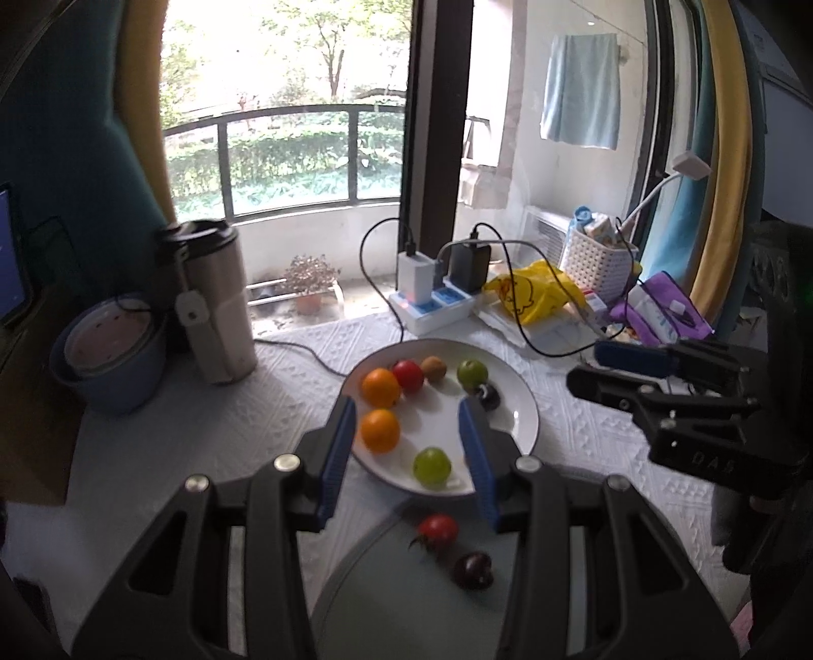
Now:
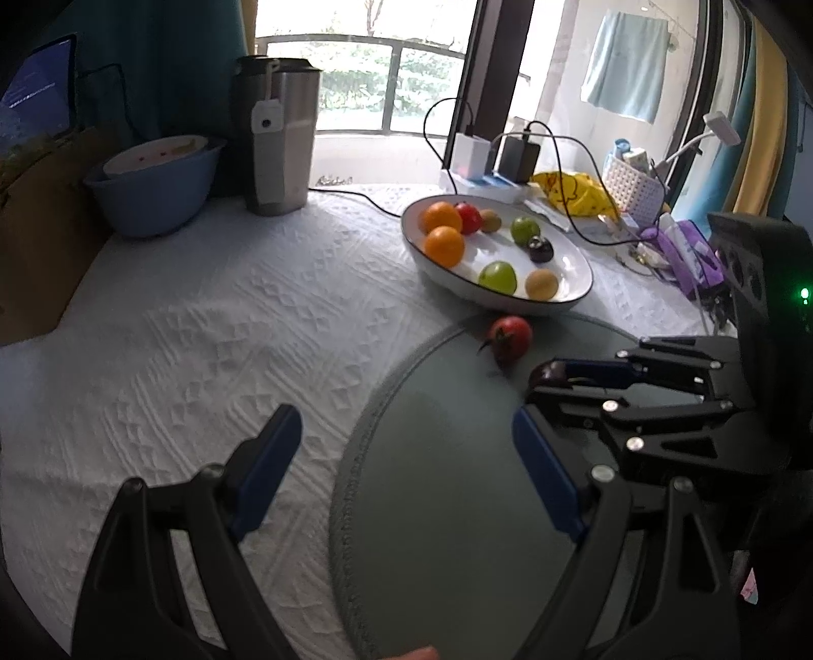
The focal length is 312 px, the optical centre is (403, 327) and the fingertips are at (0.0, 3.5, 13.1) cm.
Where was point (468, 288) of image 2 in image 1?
[400, 485]
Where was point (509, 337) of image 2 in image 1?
[432, 541]
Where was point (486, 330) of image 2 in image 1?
[418, 521]
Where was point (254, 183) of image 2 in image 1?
[199, 368]
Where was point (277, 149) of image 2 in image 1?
[210, 336]
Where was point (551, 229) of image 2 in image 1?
[502, 359]
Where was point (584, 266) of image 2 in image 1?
[531, 412]
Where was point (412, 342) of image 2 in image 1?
[353, 537]
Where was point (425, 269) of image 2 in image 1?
[363, 457]
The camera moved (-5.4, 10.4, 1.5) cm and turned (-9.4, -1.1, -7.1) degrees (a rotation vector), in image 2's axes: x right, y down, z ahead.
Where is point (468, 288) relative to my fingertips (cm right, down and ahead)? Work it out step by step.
Same point in image 1: (400, 485)
Lens distortion: too large to triangulate
Depth ≈ 20.0 cm
Right of the camera = (x − centre x) × depth / focal length = (468 − 403) × 20.0 / 312 = 4.2 cm
Down from the camera = (y − centre y) × depth / focal length = (288 − 327) × 20.0 / 312 = -2.5 cm
Offset = (right, down, depth) − fingertips = (4.2, -2.5, 20.0) − (0.0, 3.5, 13.1) = (4.2, -6.0, 6.9) cm
Would closing now pinch that exact spot? no
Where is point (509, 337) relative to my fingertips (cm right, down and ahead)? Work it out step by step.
Same point in image 1: (432, 541)
Lens distortion: too large to triangulate
Depth ≈ 17.2 cm
Right of the camera ≈ 6.0 cm
Down from the camera ≈ 0.5 cm
Offset = (right, down, depth) − fingertips = (6.0, 0.5, 17.2) − (0.0, 3.5, 13.1) = (6.0, -3.0, 4.1) cm
Would closing now pinch that exact spot? no
